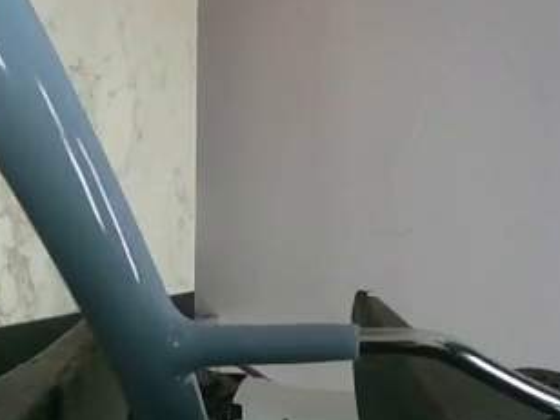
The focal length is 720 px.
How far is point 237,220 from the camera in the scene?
906 millimetres

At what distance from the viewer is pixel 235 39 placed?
35.77 inches

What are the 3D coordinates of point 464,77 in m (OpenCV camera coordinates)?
(0.214, -0.154, 0.842)

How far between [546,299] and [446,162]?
19.1 cm

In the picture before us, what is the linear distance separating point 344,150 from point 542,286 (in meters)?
0.277

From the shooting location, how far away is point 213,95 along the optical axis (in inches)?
35.98

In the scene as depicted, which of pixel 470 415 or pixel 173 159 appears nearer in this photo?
pixel 470 415

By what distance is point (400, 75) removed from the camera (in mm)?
860

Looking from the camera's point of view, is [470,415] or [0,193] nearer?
[470,415]

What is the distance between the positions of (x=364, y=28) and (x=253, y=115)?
0.562 feet

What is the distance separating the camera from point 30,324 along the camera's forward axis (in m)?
0.556

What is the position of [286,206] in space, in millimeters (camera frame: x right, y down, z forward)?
(7, -4, 891)

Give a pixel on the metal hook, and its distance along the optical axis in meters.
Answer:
(530, 391), 0.097 meters

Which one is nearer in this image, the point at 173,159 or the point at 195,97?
the point at 173,159

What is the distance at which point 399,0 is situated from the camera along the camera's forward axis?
86.3 cm

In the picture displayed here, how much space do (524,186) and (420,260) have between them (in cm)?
14.4

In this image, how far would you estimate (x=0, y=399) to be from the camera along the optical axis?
9.6 cm

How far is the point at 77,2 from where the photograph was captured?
62.3cm
